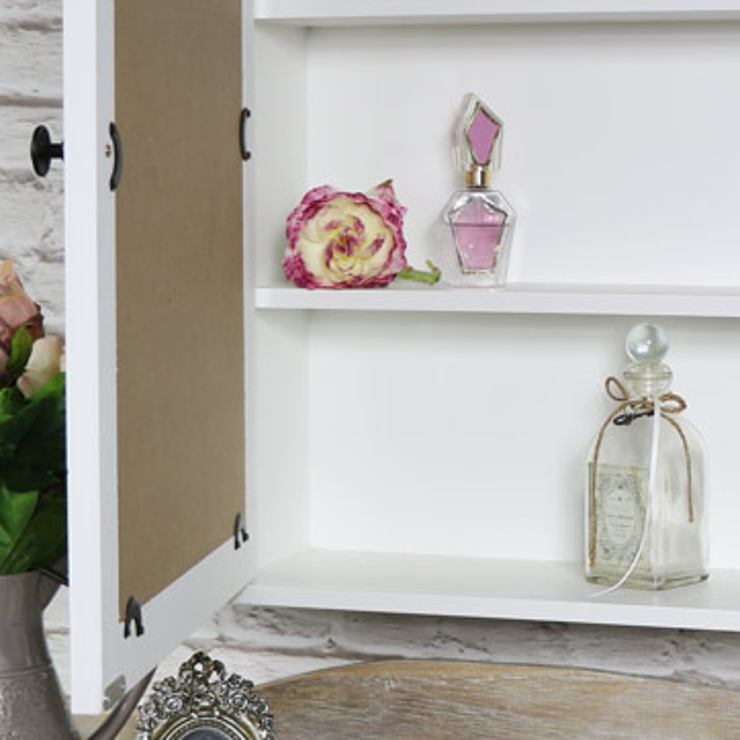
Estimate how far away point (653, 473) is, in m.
1.77
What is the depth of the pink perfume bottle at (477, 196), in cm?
182.8
